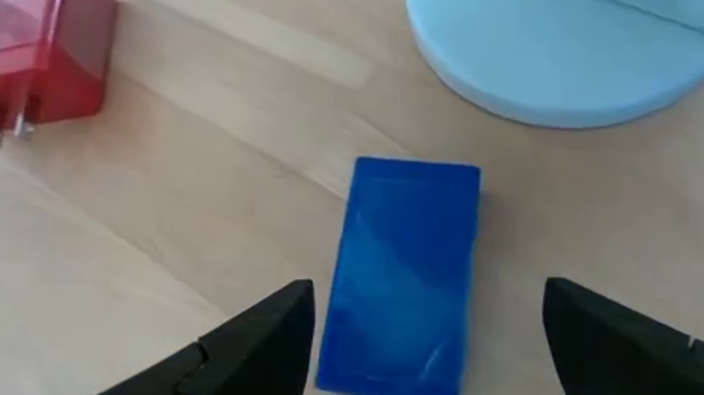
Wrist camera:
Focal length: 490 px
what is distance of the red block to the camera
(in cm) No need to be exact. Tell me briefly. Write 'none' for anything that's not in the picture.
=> Roughly 17 cm from the viewpoint.
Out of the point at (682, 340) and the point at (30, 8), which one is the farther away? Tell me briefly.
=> I think the point at (30, 8).
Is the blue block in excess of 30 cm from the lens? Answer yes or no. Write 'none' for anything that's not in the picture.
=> No.
